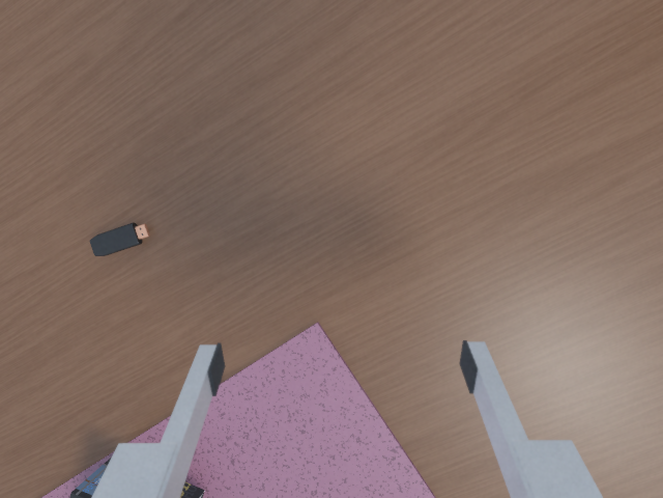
Input: What's the distance to the surface at (240, 495) from the camera position?
Output: ~28.2 cm
Input: How far does the plug at (118, 239) sit from the surface at (66, 89)?
Output: ~9.7 cm
Input: What depth does the camera see the plug at (118, 239) at?
Output: ~27.3 cm
Input: Q: distance between the surface at (423, 87) and the surface at (621, 111)?
Output: ~9.9 cm
